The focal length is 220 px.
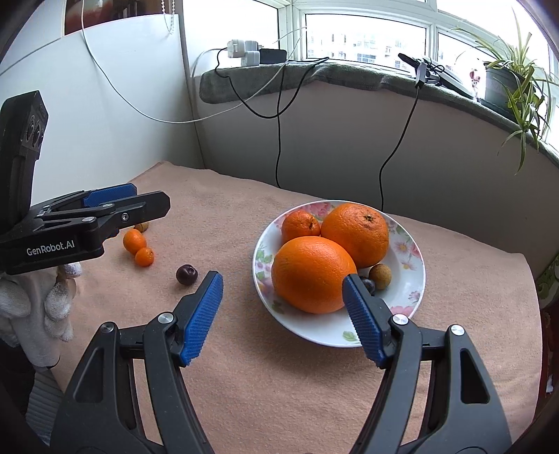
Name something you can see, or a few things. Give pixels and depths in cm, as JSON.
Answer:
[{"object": "brown longan", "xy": [380, 275], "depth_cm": 19.1}, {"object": "cloth-covered table", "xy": [314, 384], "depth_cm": 14.0}, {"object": "floral plate", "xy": [412, 279], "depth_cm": 18.2}, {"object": "mandarin", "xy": [300, 225], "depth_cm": 21.5}]

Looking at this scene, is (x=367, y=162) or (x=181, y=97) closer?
(x=367, y=162)

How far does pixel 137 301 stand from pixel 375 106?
1.528 ft

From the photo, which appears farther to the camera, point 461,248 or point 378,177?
point 378,177

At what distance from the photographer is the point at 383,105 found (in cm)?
31.1

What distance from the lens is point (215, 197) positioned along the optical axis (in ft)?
1.11

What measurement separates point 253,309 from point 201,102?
51.4 cm

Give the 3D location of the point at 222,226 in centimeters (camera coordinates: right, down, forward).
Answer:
(-8.0, 0.8, 28.9)

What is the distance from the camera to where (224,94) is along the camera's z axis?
1.404 feet

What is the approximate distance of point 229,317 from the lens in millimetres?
192

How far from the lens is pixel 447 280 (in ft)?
0.65

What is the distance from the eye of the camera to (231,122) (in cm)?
47.0

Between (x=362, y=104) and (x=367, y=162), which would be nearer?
(x=362, y=104)

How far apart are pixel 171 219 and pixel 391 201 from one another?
0.42m

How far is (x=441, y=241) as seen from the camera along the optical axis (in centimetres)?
24.3

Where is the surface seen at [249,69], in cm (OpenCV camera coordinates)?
(-6.7, -31.9, 37.0)

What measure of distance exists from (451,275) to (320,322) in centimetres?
18.4

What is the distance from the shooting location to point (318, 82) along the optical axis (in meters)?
0.33
